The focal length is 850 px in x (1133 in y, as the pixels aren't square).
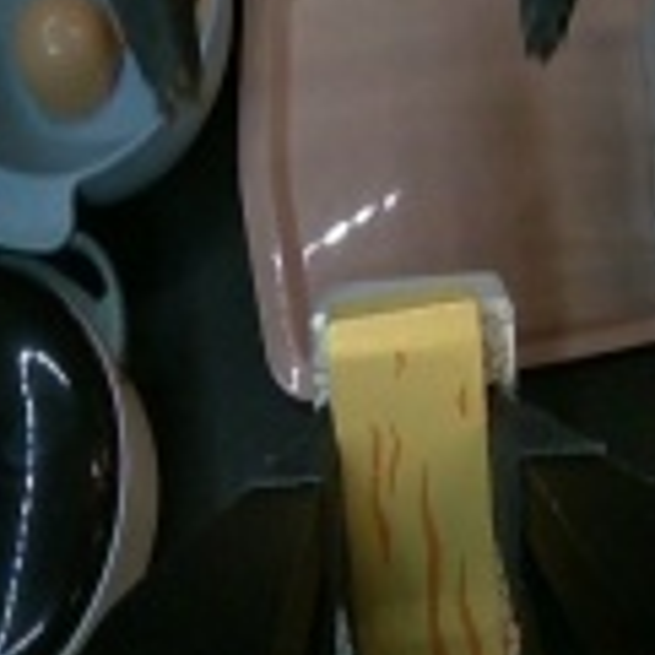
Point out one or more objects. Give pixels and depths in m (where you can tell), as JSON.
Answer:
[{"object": "pink tray", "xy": [522, 127], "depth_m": 0.392}, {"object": "egg sushi", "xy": [424, 576]}]

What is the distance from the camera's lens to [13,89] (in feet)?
1.381

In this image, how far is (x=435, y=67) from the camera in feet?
1.323

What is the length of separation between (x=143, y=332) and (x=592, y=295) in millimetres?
208

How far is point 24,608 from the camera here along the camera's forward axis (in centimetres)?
32.2

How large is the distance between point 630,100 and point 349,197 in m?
0.137

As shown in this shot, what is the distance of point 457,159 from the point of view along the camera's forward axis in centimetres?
39.4

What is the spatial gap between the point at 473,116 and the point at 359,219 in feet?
0.214

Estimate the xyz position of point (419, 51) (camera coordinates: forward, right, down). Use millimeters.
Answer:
(406, 45, -100)

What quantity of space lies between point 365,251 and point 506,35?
0.104 meters

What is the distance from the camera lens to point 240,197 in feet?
1.338

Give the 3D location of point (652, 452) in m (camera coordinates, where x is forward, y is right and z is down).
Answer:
(0.363, 0.143, 0.041)

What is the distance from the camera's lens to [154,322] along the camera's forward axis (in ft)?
1.332

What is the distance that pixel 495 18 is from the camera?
1.320 feet

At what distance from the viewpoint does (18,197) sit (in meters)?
0.372
